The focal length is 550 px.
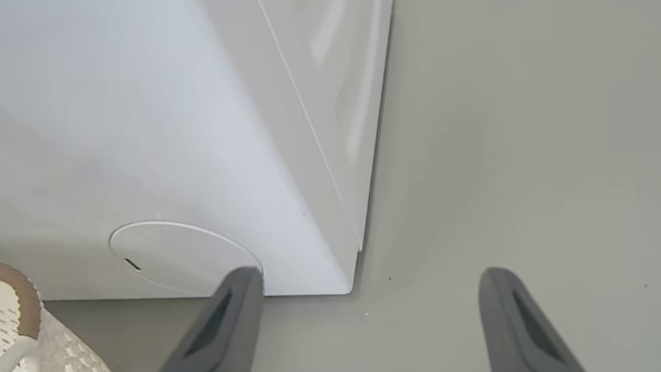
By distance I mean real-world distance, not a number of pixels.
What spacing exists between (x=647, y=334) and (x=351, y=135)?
24.0 centimetres

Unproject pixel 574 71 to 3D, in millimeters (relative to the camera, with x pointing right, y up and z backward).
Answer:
(217, 102, -480)

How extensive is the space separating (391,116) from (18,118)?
12.55 inches

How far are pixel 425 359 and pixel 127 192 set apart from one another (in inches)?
8.77

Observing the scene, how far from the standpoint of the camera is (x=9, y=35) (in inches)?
9.40

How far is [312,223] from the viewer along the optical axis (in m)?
0.334

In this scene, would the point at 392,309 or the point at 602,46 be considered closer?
the point at 392,309

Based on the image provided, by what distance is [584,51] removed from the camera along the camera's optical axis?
49.1 centimetres

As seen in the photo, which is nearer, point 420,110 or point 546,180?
point 546,180

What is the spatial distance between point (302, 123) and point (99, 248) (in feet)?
0.610

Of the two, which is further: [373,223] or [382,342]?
[373,223]

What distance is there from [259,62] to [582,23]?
37.9 centimetres

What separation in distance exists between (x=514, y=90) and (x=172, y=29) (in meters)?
0.351

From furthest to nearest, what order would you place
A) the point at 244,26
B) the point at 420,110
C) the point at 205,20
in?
the point at 420,110 > the point at 244,26 > the point at 205,20

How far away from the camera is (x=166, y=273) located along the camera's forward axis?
1.357 feet

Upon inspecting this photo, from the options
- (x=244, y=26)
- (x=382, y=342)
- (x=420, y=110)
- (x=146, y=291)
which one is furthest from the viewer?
(x=420, y=110)

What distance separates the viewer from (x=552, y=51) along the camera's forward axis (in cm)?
50.3

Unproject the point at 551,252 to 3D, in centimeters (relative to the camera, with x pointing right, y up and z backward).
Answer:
(16.0, -4.8, -39.1)

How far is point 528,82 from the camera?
0.489 meters

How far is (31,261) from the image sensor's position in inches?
16.82

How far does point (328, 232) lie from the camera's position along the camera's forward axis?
355 millimetres

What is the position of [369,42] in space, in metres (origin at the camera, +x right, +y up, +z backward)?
(0.034, 0.125, -0.478)

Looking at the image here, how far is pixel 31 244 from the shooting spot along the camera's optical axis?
403 millimetres
